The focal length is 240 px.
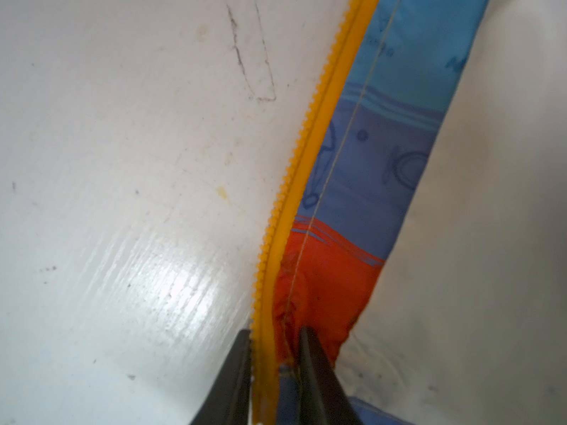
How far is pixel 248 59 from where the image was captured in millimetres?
95

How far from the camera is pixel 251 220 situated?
0.316 feet

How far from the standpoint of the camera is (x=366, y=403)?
9.5 centimetres

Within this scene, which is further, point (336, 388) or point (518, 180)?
point (518, 180)

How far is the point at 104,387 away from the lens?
9.7 centimetres

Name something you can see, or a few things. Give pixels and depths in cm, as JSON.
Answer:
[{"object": "orange zipper", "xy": [298, 184], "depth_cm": 9.2}]

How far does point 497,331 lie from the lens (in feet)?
0.33

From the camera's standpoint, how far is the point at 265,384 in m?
0.09

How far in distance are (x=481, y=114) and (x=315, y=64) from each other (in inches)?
2.64

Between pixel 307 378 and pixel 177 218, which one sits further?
pixel 177 218

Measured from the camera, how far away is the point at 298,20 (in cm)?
9.5

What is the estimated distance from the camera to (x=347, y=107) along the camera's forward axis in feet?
0.30

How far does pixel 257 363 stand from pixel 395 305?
57mm

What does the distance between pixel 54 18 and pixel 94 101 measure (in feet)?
0.12

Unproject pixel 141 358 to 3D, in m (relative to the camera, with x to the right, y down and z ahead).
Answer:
(-0.059, 0.056, 0.097)

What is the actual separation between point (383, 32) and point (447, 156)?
0.05 m

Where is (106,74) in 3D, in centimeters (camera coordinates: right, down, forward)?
(-7.3, -5.4, 9.4)

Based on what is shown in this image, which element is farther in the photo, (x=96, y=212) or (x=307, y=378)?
(x=96, y=212)
